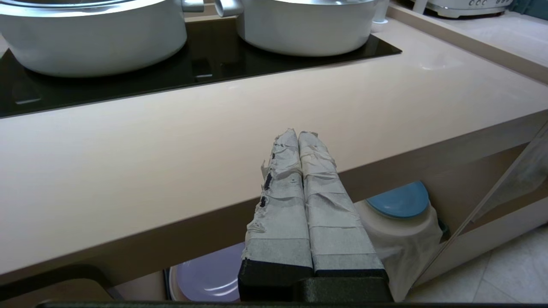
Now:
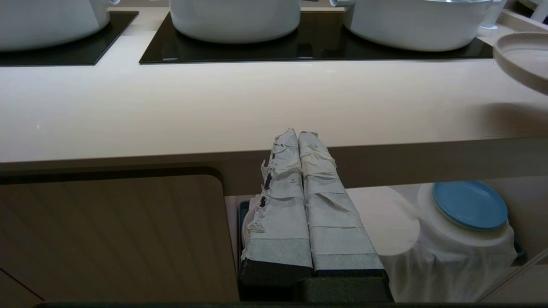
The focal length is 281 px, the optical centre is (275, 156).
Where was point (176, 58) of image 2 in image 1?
[21, 106]
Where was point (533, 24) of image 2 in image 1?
[415, 16]
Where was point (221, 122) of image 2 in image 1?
[84, 199]
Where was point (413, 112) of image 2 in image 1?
[323, 134]
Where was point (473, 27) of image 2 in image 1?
[366, 24]
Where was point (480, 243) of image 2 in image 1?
[411, 231]
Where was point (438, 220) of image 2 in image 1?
[371, 217]
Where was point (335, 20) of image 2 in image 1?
[229, 29]
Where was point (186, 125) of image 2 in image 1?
[29, 216]
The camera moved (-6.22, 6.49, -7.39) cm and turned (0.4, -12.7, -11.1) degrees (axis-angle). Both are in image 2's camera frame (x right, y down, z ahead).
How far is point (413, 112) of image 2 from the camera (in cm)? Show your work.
Same point in image 1: (323, 134)
Lens distortion: small
Corrected for the turn = (323, 134) rotated by (-0.4, 12.7, 11.1) degrees = (394, 151)
Disparity in y = 151 − 112 = 39 px
Pixels from centre = 151 − 156 = -5 px
Depth = (focal length × move down − pixels from centre × move ahead) ÷ disparity = (281 × 6.49 − (-5) × (-7.39)) ÷ 39 = (1823.69 − 36.95) ÷ 39 = 1786.74 ÷ 39 = 45.8 cm
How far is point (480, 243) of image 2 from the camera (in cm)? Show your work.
Same point in image 1: (411, 231)
Lens distortion: small
Corrected for the turn = (411, 231) rotated by (-0.4, 12.7, 11.1) degrees = (478, 279)
Disparity in y = 279 − 243 = 36 px
Pixels from centre = 279 − 156 = 123 px
Depth = (focal length × move down − pixels from centre × move ahead) ÷ disparity = (281 × 6.49 − 123 × (-7.39)) ÷ 36 = (1823.69 − (-908.97)) ÷ 36 = 2732.66 ÷ 36 = 75.9 cm
